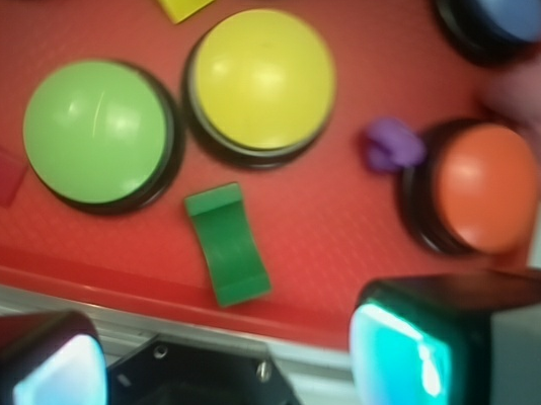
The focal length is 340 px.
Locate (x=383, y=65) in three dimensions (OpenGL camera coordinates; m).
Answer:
(0.071, 0.086, -0.214)

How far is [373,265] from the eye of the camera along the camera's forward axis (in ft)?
0.695

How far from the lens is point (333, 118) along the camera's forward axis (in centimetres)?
20.8

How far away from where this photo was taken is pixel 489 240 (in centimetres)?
19.0

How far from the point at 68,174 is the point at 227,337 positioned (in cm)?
12.4

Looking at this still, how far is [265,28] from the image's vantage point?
0.161m

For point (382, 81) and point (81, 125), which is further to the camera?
point (382, 81)

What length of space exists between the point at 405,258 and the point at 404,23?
0.490 feet

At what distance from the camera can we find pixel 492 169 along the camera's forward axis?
189 millimetres

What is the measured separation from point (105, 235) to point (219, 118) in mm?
96

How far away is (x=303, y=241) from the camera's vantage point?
0.672ft

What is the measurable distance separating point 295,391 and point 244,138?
0.482 feet

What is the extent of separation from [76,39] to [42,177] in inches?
3.53

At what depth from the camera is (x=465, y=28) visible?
214mm

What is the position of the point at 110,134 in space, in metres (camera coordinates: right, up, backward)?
(-0.076, 0.033, -0.152)

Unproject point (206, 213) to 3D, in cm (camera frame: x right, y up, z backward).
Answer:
(-3.4, -0.6, -17.9)

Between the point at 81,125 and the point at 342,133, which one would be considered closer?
the point at 81,125

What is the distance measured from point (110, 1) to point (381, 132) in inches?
6.86

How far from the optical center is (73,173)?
0.496 feet

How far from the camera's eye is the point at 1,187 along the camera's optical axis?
173 millimetres
